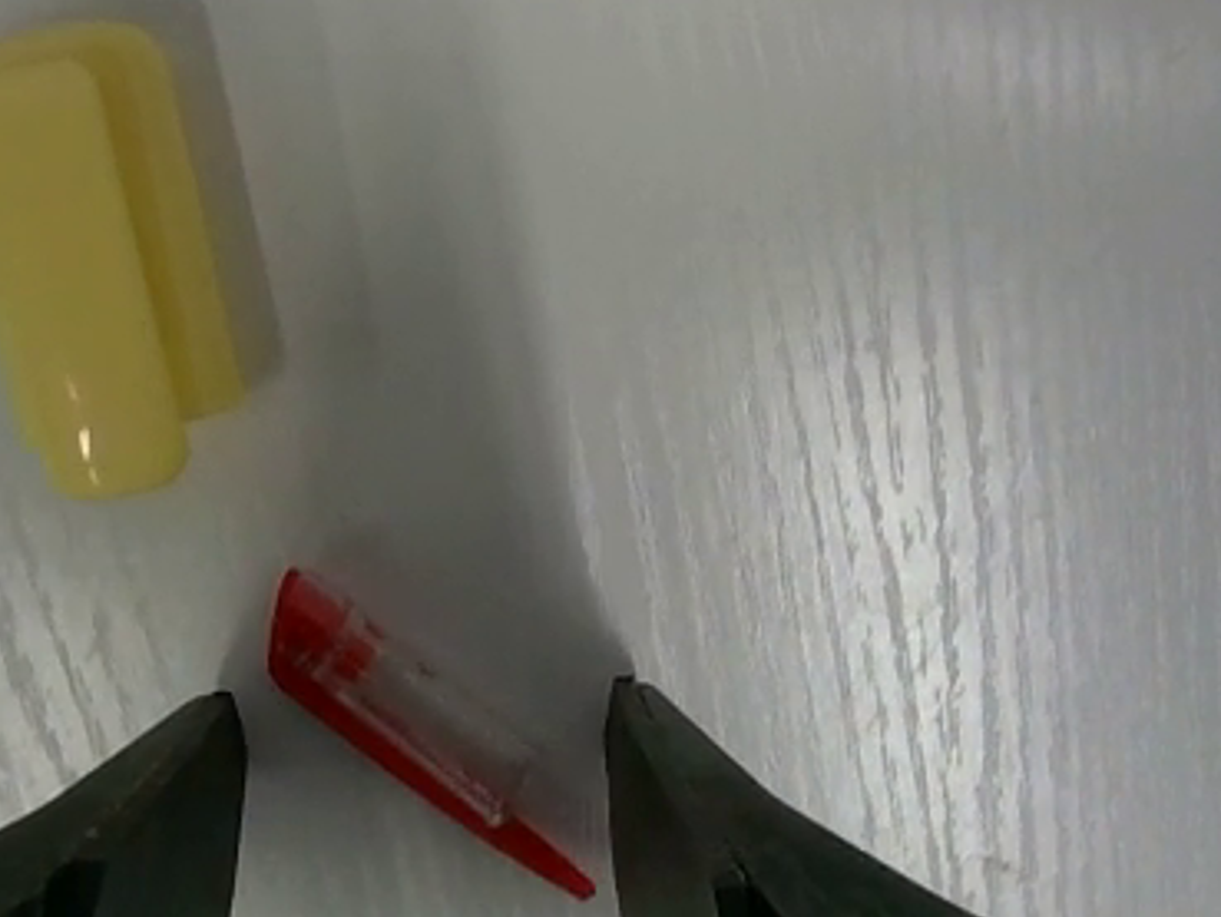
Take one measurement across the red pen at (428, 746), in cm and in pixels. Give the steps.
Physical size ≈ 1.2 cm
Edges: (403, 779), (469, 695)
Size in pixels = √((469 − 403)² + (779 − 695)²) = 107 px
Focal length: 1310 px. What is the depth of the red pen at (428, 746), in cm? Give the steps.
Depth = focal length × physical size ÷ size in pixels = 1310 × 1.2 ÷ 107 = 14.7 cm
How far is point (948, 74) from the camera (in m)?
0.135
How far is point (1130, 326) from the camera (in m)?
0.140
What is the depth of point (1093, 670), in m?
0.149
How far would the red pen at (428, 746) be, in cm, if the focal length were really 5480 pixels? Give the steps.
Depth = focal length × physical size ÷ size in pixels = 5480 × 1.2 ÷ 107 = 61.5 cm
